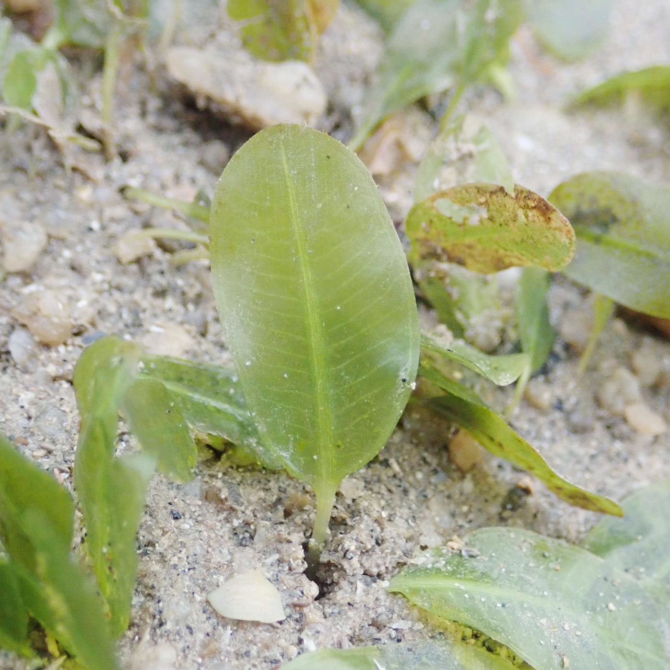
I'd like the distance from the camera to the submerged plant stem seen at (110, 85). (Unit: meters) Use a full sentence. The submerged plant stem seen at (110, 85) is at a depth of 0.083 m.
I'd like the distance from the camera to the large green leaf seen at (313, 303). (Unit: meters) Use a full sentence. The large green leaf seen at (313, 303) is at a depth of 0.060 m.
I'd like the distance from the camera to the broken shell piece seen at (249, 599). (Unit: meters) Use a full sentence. The broken shell piece seen at (249, 599) is at a depth of 0.060 m.
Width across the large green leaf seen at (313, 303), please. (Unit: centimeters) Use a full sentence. Width-wise, the large green leaf seen at (313, 303) comes in at 1.1 cm.
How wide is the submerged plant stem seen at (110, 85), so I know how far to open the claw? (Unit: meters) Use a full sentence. The width across the submerged plant stem seen at (110, 85) works out to 0.001 m.
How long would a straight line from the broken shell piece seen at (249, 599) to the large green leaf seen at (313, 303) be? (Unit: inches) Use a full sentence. Going straight from the broken shell piece seen at (249, 599) to the large green leaf seen at (313, 303) covers 0.7 in.
